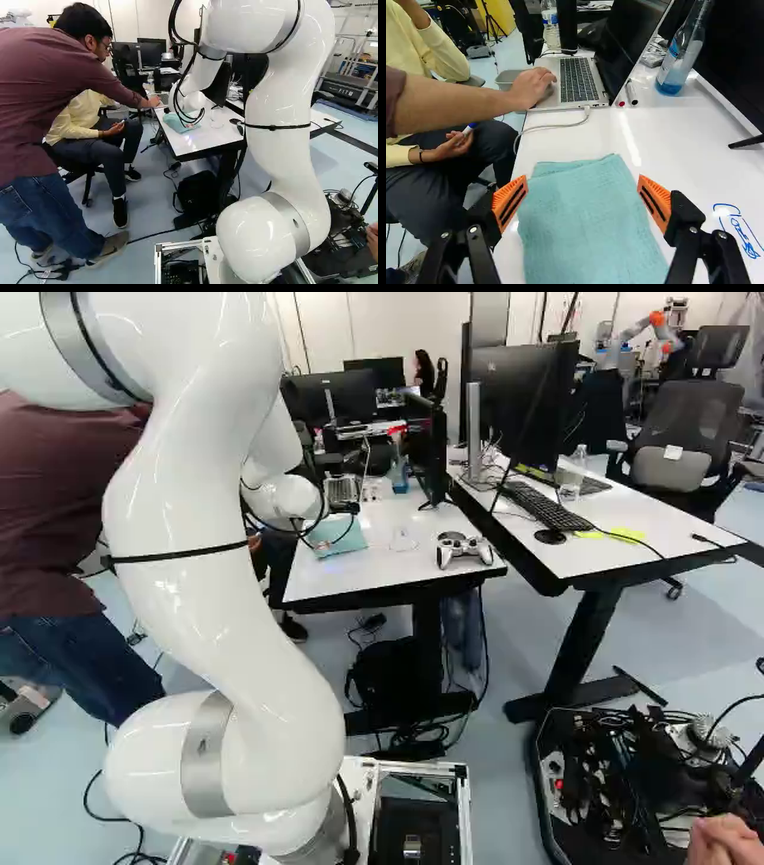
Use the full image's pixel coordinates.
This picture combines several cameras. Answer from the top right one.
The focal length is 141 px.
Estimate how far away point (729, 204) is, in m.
0.224
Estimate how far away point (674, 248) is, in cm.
18.9
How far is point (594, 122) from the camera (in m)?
0.341
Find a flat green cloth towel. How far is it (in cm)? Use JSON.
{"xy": [583, 227], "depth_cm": 19.4}
